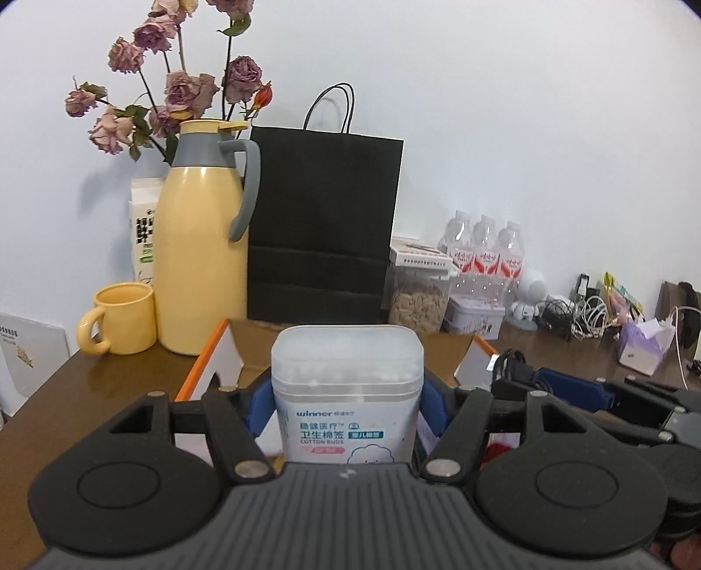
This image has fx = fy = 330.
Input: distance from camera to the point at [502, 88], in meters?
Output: 0.555
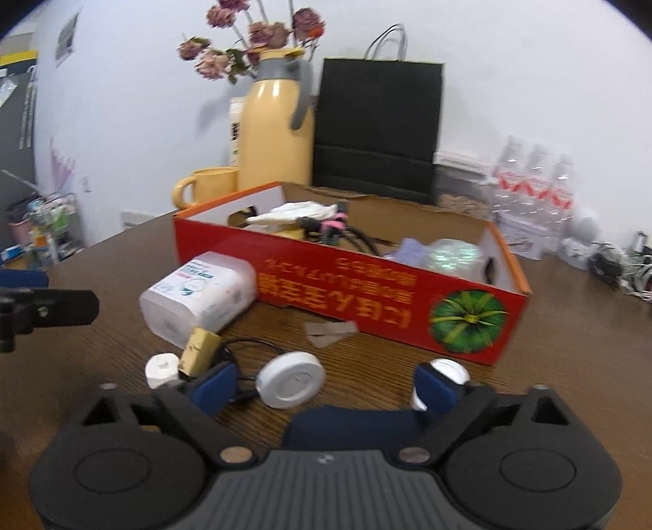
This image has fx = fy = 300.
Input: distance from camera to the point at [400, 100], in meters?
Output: 0.472
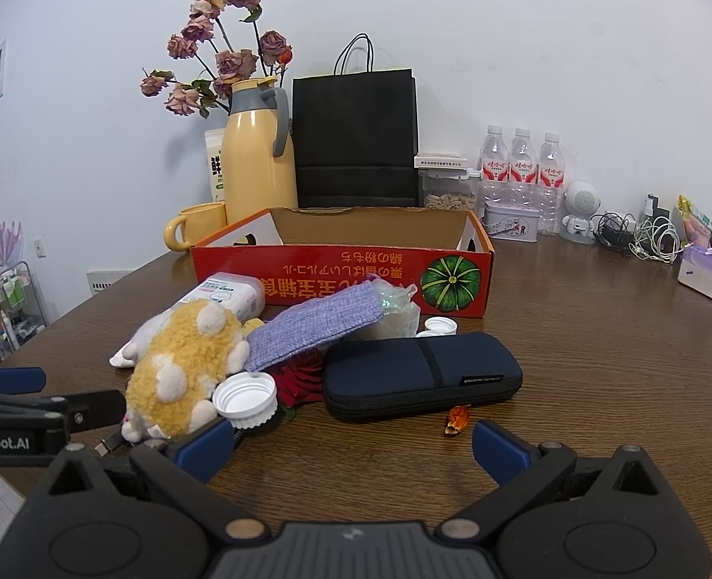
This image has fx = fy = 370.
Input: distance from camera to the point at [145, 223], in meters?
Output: 1.013
